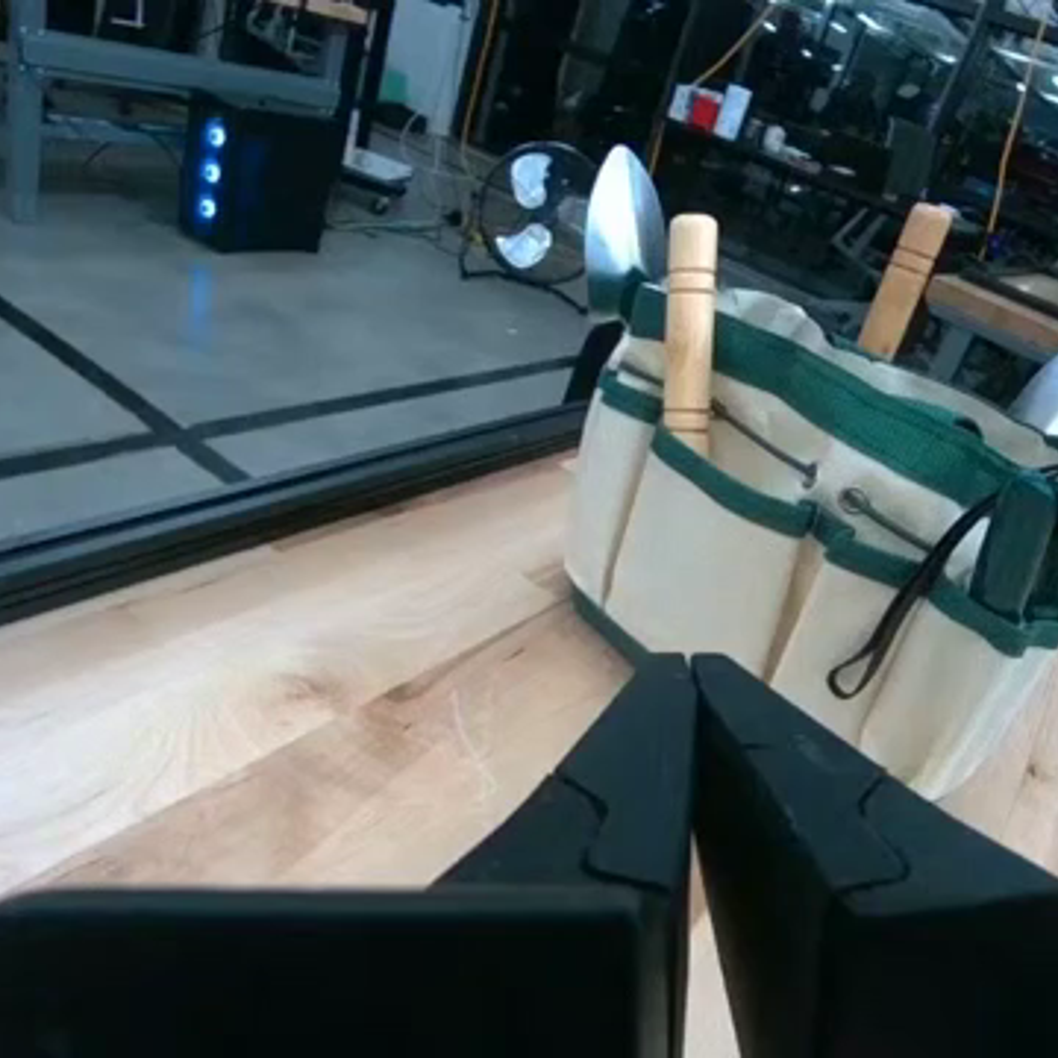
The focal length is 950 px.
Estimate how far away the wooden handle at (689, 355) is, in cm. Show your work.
Actual span ~ 8.3 cm
Endpoints: (686, 441), (694, 215)
Apparent span = sqrt((694 - 686)**2 + (441 - 215)**2) = 226 px
Distance from the camera = focal length * actual span / apparent span = 950 * 8.3 / 226 = 34.9 cm
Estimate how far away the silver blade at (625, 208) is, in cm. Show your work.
Actual span ~ 7.2 cm
Endpoints: (625, 148), (625, 312)
Apparent span = 312 - 148 = 164 px
Distance from the camera = focal length * actual span / apparent span = 950 * 7.2 / 164 = 41.7 cm
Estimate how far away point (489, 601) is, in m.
0.420
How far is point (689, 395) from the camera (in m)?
0.358
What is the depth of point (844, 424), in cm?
33.2
